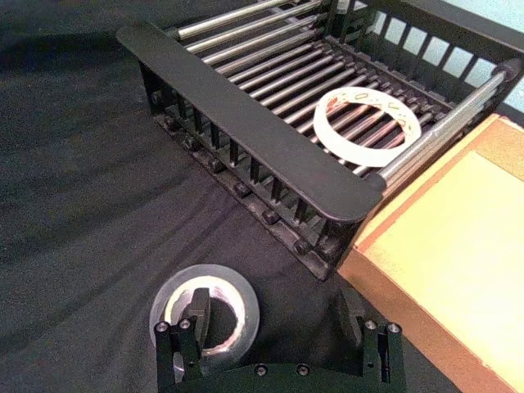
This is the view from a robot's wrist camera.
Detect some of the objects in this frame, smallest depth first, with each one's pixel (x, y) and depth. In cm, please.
1. black dish rack: [240, 89], 19.4 cm
2. cardboard box: [443, 260], 23.1 cm
3. white tape roll: [341, 147], 26.5 cm

